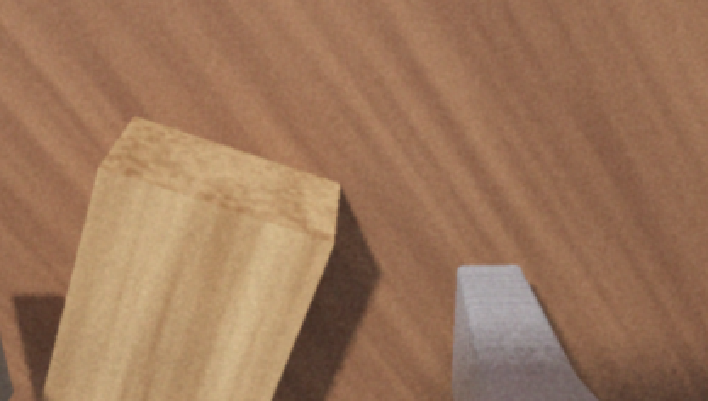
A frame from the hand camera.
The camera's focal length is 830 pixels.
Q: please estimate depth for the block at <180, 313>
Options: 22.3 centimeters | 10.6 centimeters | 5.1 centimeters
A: 10.6 centimeters
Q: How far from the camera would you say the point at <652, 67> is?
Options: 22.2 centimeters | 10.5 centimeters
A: 10.5 centimeters
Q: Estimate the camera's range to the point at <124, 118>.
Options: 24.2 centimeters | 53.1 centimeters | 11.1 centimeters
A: 11.1 centimeters
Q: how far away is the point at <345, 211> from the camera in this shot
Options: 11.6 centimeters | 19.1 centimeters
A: 11.6 centimeters
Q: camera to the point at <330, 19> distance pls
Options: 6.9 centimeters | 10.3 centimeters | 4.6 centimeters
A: 10.3 centimeters
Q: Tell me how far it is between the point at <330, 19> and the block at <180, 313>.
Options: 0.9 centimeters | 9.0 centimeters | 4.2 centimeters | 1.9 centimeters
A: 4.2 centimeters
